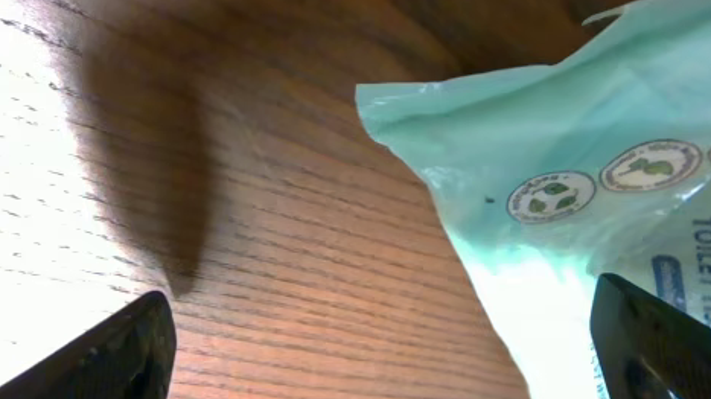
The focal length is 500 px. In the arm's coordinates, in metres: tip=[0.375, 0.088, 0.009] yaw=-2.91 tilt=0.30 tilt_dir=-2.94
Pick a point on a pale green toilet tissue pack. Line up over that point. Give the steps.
Pale green toilet tissue pack: at (650, 162)
Where the gripper would land: (343, 264)
Gap right in the image ≈ 0.055 m
Gap up in the image ≈ 0.029 m
Image right, in the arm's axes = (cos(yaw), sin(yaw)) = (cos(-2.91), sin(-2.91)) = (-0.973, -0.230)
Image up, in the arm's axes = (-sin(yaw), cos(yaw)) = (0.230, -0.973)
Move = gap right × image right + gap up × image up = 0.055 × (-0.973, -0.230) + 0.029 × (0.230, -0.973) = (-0.047, -0.041) m
New position = tip + move = (0.375, 0.088) + (-0.047, -0.041) = (0.328, 0.047) m
Distance to move = √((-0.047)² + (-0.041)²) = 0.062 m
Already lined up (within 0.02 m)? 0.062 ≥ 0.02, so no
